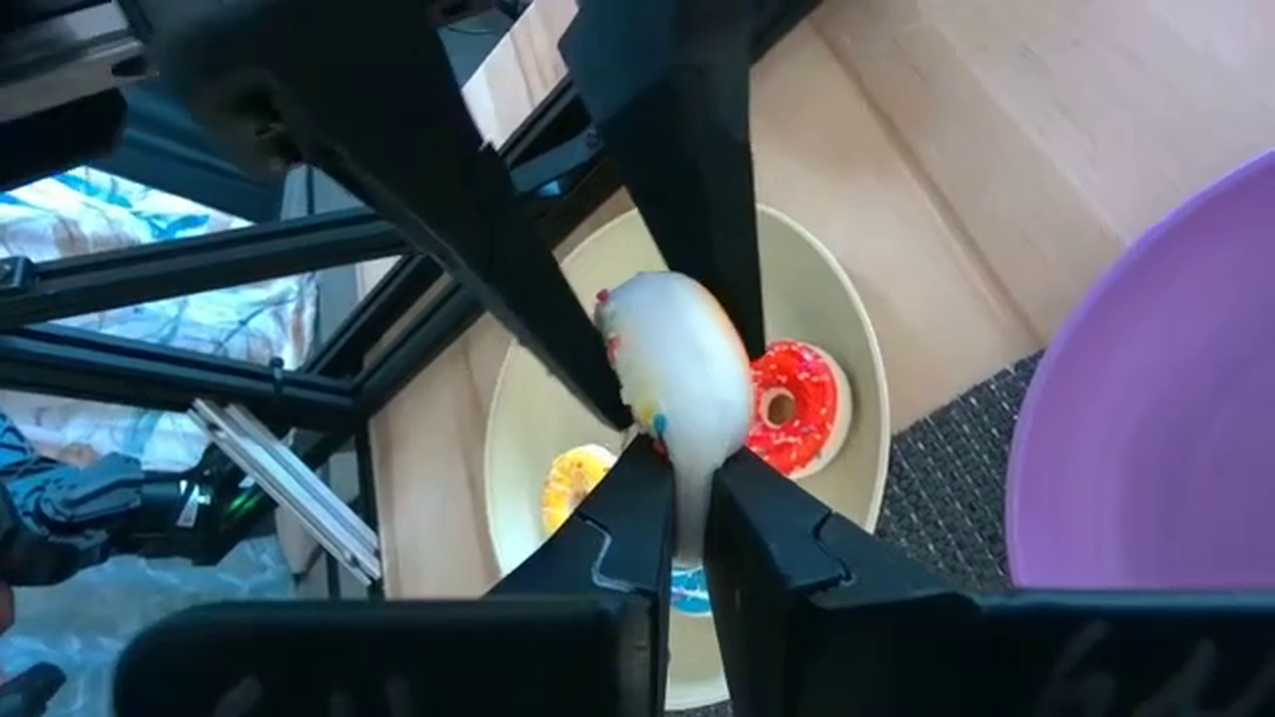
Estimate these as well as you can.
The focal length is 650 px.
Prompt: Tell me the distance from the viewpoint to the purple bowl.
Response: 16.5 centimetres

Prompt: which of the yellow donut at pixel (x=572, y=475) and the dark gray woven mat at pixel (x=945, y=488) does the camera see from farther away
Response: the yellow donut

